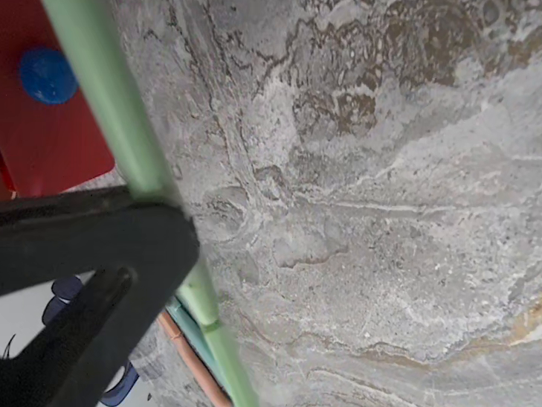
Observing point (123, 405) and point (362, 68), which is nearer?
point (362, 68)

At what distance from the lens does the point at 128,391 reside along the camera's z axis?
772 millimetres

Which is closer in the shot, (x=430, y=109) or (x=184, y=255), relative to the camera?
(x=184, y=255)

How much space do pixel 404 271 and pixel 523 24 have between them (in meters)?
0.104

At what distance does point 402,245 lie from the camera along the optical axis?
0.658 ft

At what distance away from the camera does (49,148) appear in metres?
0.375

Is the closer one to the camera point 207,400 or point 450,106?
point 450,106

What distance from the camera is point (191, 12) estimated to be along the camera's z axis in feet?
0.859

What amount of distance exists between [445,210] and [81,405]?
5.02 inches

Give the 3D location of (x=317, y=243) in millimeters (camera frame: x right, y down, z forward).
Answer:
(24, 20, 251)

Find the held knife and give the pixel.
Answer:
(99, 61)

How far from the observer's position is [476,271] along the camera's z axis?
0.173 m

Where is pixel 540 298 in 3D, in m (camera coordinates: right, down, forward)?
(0.092, 0.030, 0.154)

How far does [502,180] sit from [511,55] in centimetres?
3.6

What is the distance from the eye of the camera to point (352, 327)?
252mm

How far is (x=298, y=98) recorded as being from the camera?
221mm

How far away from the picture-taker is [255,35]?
0.228 meters
